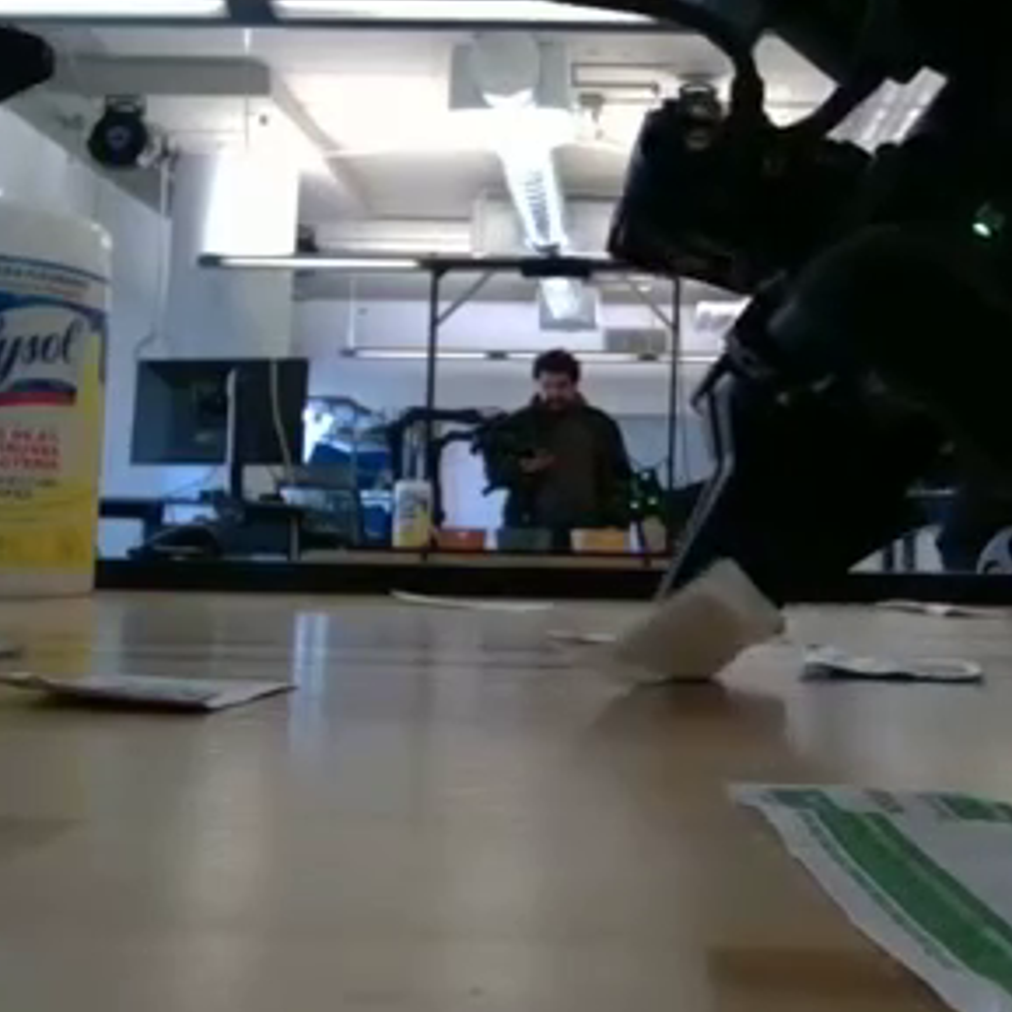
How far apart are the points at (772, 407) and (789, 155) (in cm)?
5.9
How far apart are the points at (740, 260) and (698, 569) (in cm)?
8.0
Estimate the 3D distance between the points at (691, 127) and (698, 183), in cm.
1.3
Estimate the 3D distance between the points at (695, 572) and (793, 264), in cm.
8.2
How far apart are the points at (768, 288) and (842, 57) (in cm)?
6.3
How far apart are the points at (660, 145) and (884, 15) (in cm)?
6.9
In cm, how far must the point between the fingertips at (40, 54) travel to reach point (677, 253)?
22.9
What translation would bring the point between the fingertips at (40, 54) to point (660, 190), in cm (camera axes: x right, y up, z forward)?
20.0, -6.5, -9.3
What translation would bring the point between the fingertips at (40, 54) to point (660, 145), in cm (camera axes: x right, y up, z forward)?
20.0, -5.6, -10.2
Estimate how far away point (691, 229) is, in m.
0.282
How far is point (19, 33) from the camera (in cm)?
37.0
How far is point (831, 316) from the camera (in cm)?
21.1
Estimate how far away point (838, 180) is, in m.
0.287
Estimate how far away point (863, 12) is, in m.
0.289
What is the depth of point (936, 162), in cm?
28.6
